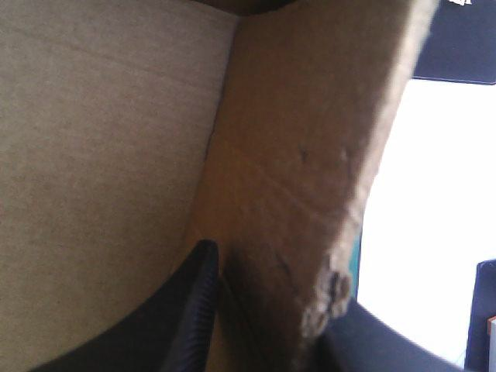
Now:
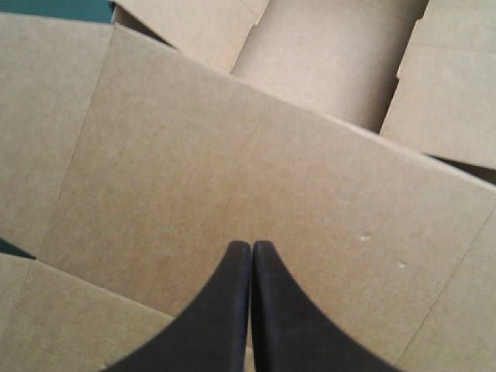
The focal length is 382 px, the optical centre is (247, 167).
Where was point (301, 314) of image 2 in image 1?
on the gripper
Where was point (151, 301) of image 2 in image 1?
out of view
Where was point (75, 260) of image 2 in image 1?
out of view
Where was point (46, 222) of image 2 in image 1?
out of view
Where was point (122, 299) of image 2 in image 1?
out of view
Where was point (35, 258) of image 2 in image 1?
out of view
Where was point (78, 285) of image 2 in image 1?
out of view
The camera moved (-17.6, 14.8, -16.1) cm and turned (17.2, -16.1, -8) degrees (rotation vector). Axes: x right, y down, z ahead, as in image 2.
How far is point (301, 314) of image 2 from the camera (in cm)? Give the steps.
In image 1: it moves with the camera, so can't triangulate
Estimated depth: about 7.9 cm
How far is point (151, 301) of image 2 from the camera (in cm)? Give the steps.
In image 1: out of view, so can't triangulate
Estimated depth: about 28.5 cm
